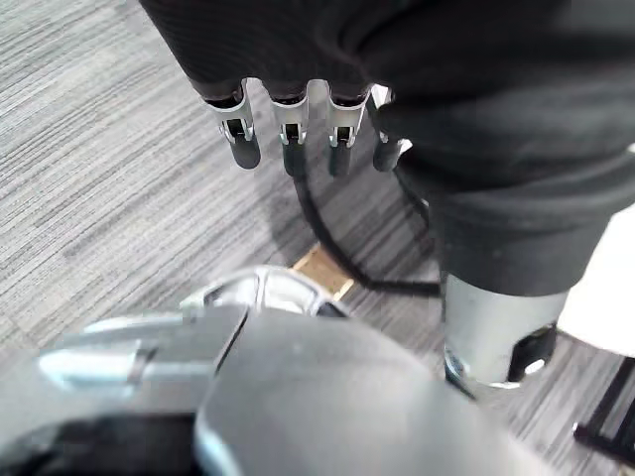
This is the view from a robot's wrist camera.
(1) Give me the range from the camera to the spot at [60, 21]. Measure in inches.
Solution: about 20 inches
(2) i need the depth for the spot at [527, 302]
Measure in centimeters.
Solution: about 8 centimeters
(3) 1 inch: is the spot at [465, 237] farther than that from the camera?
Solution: yes
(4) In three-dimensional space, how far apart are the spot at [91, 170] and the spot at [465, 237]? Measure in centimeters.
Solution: about 60 centimeters
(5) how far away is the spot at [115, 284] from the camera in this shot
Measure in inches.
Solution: about 19 inches
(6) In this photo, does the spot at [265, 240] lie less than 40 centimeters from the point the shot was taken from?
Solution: no
